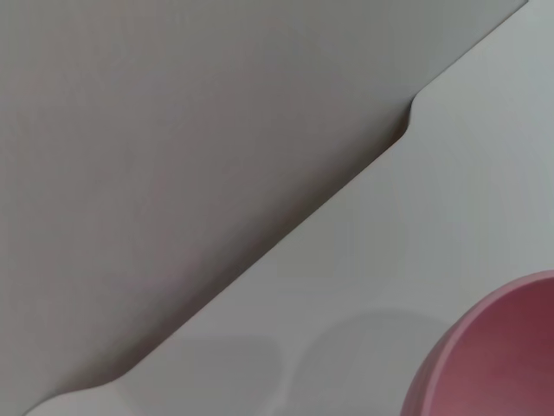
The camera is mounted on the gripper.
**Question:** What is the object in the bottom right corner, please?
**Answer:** A round, open container, like a bowl or cup

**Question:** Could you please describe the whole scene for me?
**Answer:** Two pale, plain surfaces meet along a diagonal line, with a long, shadowed recess cut into the edge between them. Part of a round pink object, which looks like a bowl or cup, is visible in the bottom right corner. It casts a soft shadow on the surface beside it.

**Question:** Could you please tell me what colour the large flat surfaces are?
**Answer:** They are a pale grey or off-white colour.

**Question:** how far is it the notch located at (407, 121) to the point at (397, 145)
**Answer:** 2.5 inches

